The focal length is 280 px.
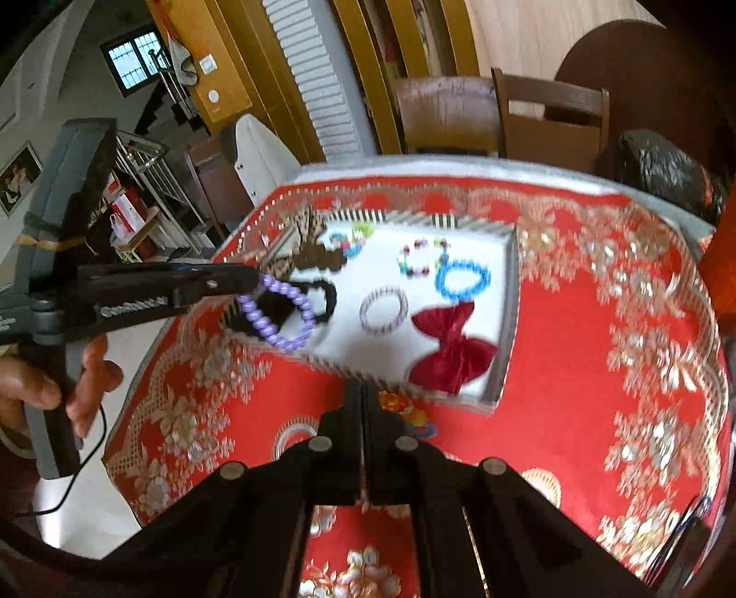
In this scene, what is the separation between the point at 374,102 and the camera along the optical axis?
83.9 cm

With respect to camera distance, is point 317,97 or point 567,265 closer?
point 567,265

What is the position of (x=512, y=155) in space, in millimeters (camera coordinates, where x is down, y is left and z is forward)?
(-492, -486, 671)

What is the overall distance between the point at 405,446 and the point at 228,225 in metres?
1.345

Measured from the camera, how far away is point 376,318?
12.43 inches

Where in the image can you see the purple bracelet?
[276, 313]

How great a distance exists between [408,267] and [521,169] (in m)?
0.355

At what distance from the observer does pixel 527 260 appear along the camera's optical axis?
30.6 centimetres

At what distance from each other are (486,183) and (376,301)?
0.315m

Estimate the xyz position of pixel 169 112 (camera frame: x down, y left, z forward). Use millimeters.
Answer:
(-2575, 2370, 2295)

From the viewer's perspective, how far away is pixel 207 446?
0.273 metres

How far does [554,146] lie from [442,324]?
804 mm

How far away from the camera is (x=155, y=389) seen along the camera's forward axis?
1.144 feet

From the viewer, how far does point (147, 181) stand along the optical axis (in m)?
1.575

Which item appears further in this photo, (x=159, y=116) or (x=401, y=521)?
(x=159, y=116)

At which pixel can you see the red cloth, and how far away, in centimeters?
(575, 368), 21.6 centimeters

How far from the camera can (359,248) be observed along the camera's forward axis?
388mm

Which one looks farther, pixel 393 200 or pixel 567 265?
pixel 393 200

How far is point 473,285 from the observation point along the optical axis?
30.4cm
